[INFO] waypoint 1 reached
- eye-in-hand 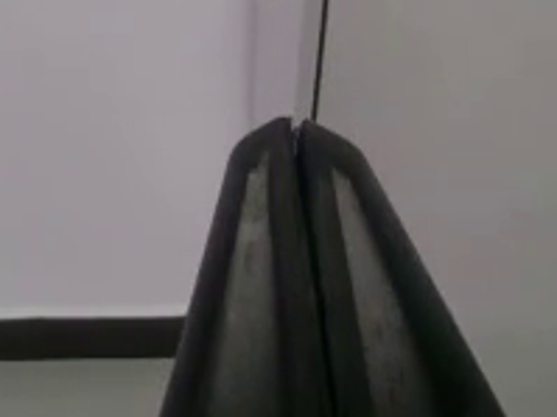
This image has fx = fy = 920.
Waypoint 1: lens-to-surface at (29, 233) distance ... 31.2 inches
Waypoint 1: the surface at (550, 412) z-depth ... 24.9 inches
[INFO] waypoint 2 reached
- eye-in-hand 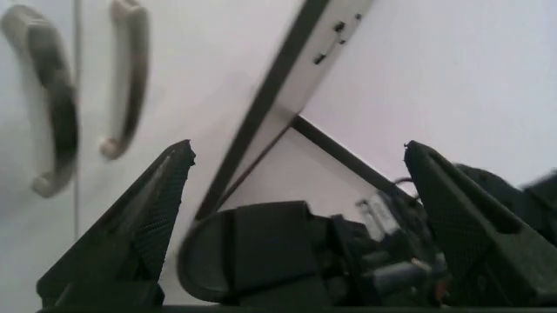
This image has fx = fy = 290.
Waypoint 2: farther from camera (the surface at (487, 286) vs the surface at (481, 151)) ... The surface at (481, 151)
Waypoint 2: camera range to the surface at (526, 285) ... 2.5 inches
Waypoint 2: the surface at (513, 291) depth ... 2.6 inches
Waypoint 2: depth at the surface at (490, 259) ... 2.9 inches
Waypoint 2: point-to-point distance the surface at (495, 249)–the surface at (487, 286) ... 0.4 inches
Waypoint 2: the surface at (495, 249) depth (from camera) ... 2.8 inches
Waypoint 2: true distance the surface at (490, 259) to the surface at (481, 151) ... 38.4 inches
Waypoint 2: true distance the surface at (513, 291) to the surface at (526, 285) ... 0.2 inches
